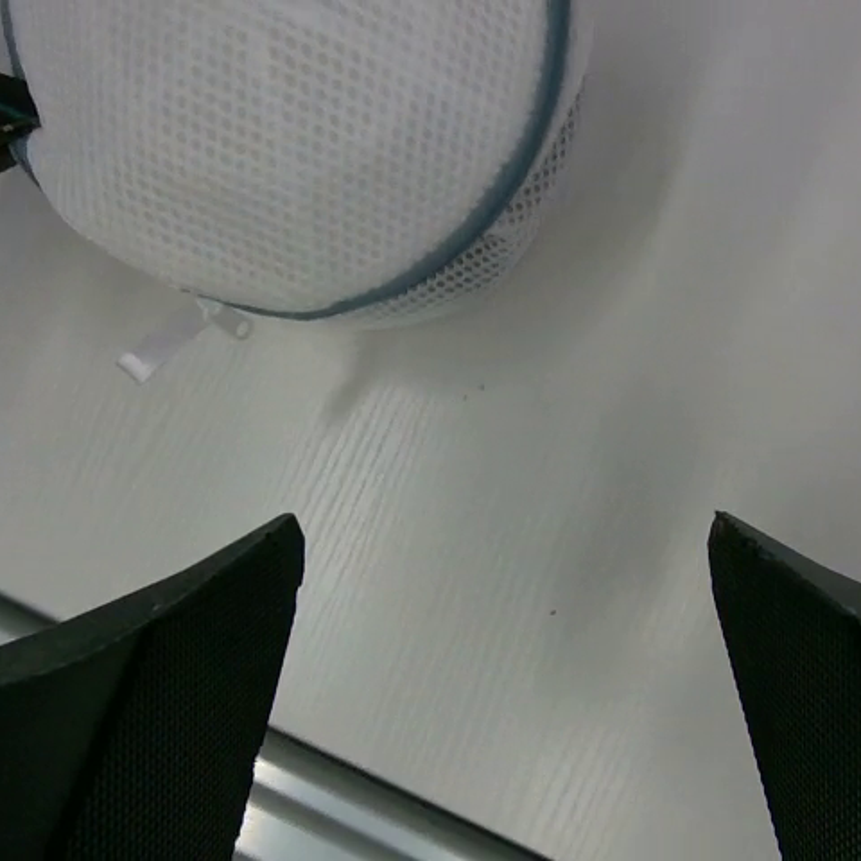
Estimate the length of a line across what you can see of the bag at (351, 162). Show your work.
Real size ≈ 16.1 cm
Opposite edges: (18, 162), (562, 162)
Size in pixels = 562 - 18 = 544 px
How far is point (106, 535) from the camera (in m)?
0.311
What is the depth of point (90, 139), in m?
0.193
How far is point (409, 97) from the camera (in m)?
0.180
